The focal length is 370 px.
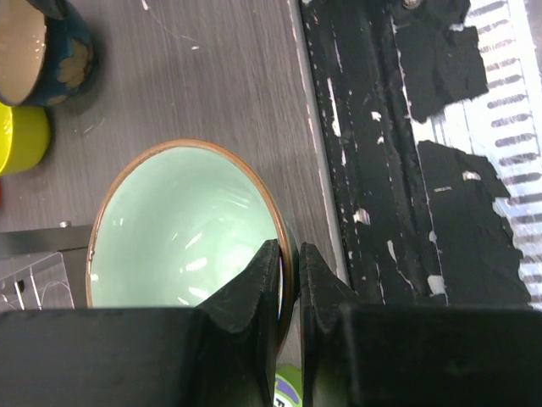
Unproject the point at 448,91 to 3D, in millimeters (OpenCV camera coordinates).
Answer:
(105, -66, 209)

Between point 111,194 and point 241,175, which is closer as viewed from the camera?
point 241,175

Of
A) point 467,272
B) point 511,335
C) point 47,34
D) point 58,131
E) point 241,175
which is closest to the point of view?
point 511,335

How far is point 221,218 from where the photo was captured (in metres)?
0.18

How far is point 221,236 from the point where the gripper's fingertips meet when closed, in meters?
0.05

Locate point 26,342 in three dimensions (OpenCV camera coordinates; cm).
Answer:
(-2.2, 1.2, 3.3)

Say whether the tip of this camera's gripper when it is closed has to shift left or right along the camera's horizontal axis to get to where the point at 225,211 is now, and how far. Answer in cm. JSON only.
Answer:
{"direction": "left", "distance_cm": 2.9}

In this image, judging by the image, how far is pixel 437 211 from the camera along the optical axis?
21.5 cm

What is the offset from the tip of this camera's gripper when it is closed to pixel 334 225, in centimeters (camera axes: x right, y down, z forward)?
(3.9, -0.3, 10.7)

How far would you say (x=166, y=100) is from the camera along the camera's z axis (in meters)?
0.34

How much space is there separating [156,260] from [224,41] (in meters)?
0.20

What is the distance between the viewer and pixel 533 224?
0.618 feet

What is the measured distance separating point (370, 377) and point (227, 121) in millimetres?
291

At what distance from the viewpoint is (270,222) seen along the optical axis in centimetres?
16.2

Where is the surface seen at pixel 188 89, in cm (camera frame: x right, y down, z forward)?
(-7.2, -10.1, 32.8)

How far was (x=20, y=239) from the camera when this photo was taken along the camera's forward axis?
29.0cm

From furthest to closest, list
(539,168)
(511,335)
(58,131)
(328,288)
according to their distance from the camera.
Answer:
(58,131)
(539,168)
(328,288)
(511,335)

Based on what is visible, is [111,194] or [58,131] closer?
[111,194]

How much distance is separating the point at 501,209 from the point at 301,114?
0.14m

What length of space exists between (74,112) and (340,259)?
351mm

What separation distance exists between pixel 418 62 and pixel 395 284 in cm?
14.0

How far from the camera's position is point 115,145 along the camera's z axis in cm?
38.7

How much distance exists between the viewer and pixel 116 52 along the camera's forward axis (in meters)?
0.38

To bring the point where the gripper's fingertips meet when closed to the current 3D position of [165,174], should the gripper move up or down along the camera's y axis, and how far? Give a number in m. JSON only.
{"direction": "up", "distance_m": 0.033}

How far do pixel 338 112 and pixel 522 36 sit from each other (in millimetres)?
113

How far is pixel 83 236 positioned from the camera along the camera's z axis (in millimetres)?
325

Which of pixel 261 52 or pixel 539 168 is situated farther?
pixel 261 52
